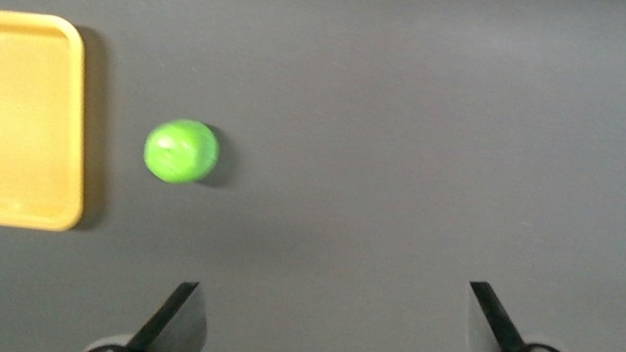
(1) Which side of the image has the tray at (24, 123) in it, left or right?
Solution: left
(2) If the camera had to dodge the apple, which way should it dodge, left or right?
Solution: right
